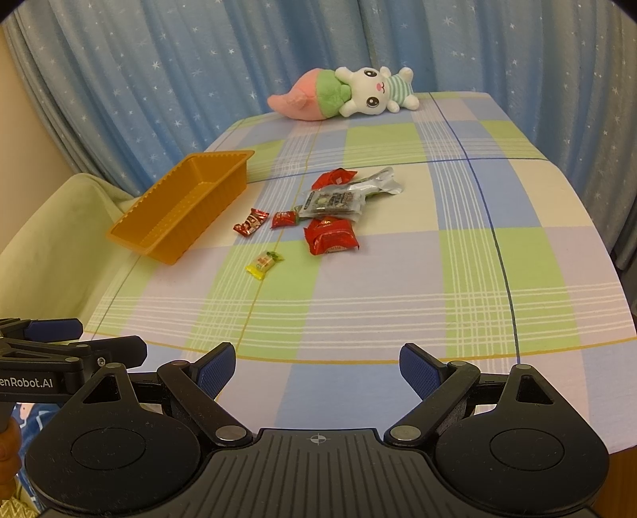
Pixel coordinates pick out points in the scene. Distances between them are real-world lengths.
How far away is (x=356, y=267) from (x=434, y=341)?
0.427 feet

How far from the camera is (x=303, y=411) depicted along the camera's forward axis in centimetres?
25.5

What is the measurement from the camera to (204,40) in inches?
27.34

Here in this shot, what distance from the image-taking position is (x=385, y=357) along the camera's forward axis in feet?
0.89

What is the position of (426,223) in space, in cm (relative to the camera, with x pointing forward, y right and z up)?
(36.7, 14.3, 6.9)

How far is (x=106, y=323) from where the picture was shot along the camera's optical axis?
410mm

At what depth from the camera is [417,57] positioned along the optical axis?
2.237 feet

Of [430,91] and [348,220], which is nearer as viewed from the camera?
[348,220]

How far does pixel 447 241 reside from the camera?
339 millimetres

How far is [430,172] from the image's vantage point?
0.43 meters

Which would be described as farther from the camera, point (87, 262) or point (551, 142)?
point (87, 262)

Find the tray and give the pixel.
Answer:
(187, 207)

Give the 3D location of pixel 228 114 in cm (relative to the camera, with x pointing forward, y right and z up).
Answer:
(93.3, -32.4, 58.5)

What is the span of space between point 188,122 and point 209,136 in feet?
0.34

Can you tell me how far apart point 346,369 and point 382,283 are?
10.5 centimetres

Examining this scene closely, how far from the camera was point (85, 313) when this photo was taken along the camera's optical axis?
101.2cm

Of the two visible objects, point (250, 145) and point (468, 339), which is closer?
point (468, 339)

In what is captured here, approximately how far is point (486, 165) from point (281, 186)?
0.36m
